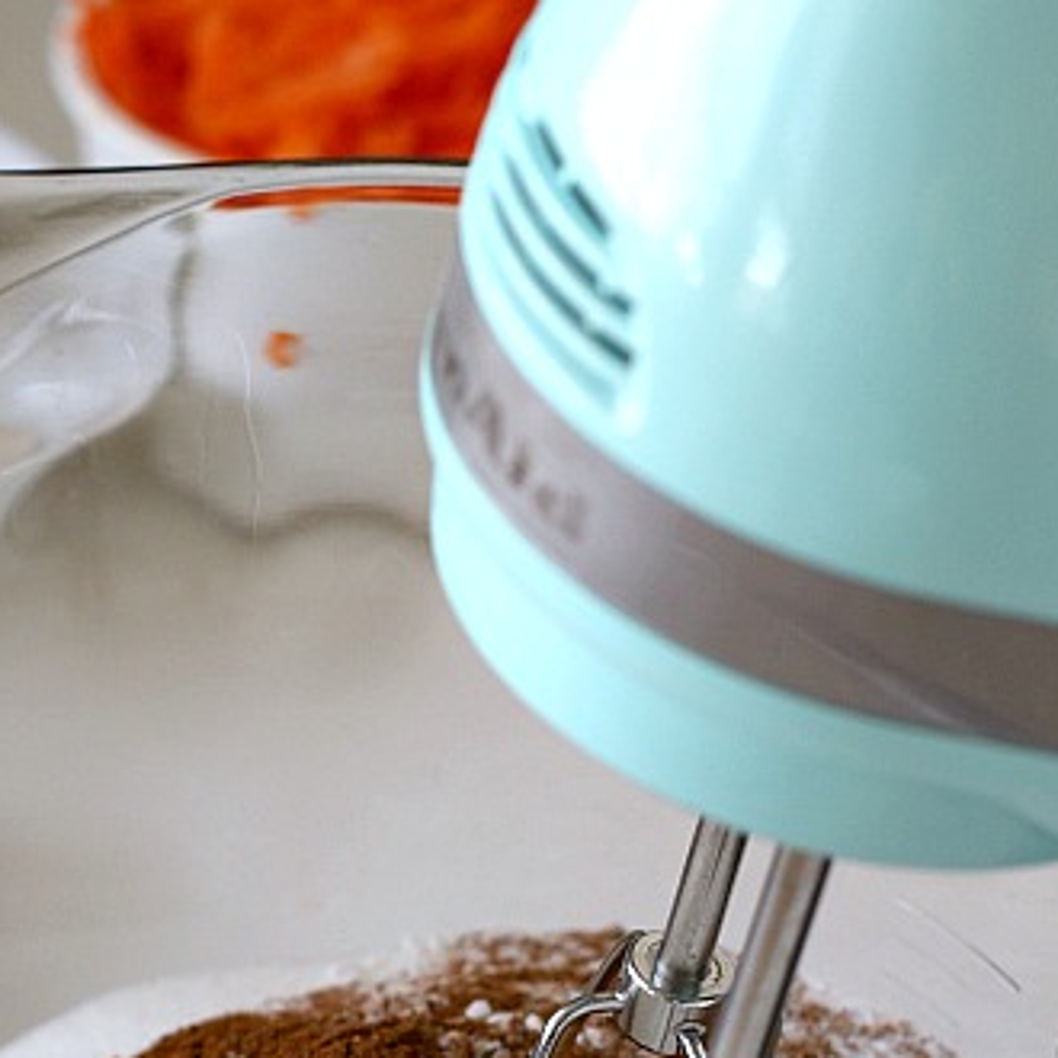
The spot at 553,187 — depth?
about 0.529m
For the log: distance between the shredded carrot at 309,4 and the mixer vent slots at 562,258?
about 0.413m
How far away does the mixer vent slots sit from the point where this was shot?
about 0.527m
